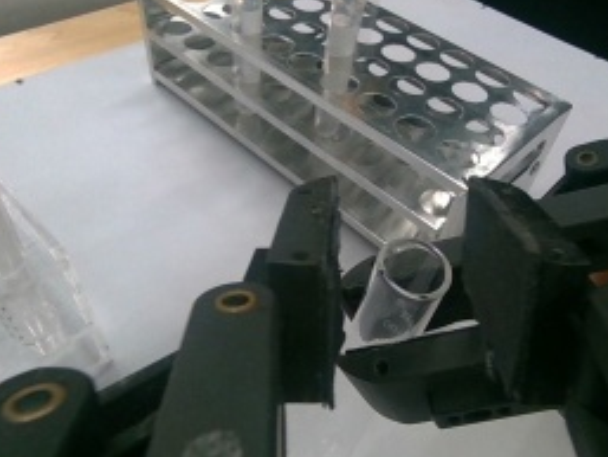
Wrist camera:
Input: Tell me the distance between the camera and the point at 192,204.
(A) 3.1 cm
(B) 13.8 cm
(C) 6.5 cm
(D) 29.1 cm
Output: D
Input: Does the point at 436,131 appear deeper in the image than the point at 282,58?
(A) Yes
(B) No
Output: B
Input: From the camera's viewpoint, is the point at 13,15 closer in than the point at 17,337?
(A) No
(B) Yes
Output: A
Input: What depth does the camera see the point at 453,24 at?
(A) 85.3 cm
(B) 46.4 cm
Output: B
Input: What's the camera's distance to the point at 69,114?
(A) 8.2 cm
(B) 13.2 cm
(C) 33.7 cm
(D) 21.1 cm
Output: C
